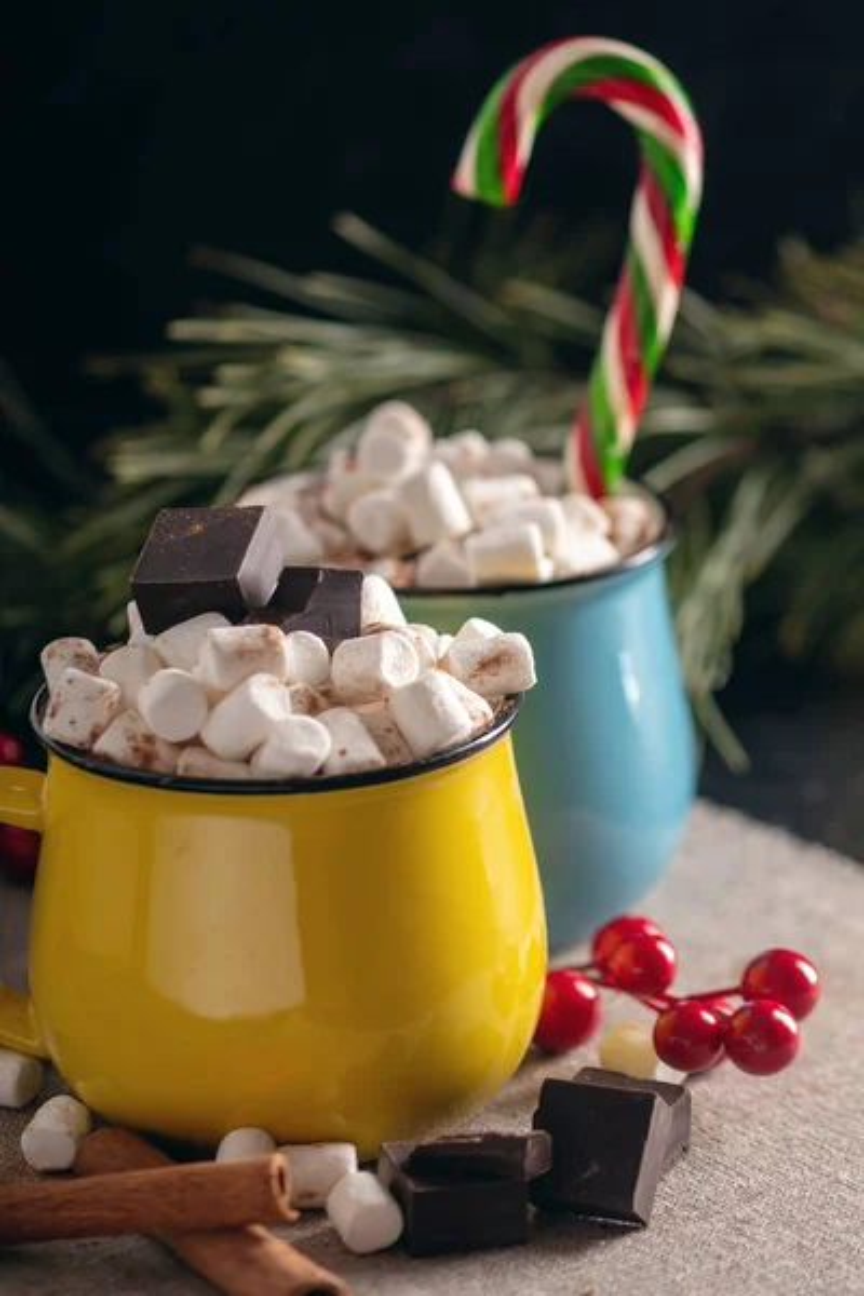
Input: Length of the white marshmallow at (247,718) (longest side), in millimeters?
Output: 16 mm
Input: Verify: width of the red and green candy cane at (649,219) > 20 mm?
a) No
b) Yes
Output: b
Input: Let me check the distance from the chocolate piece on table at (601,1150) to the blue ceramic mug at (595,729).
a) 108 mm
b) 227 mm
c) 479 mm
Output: a
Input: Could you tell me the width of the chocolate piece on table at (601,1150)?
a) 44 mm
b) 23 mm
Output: b
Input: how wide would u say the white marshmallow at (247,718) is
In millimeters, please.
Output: 9 mm
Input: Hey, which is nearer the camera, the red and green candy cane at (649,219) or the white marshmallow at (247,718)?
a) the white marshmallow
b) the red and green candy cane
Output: a
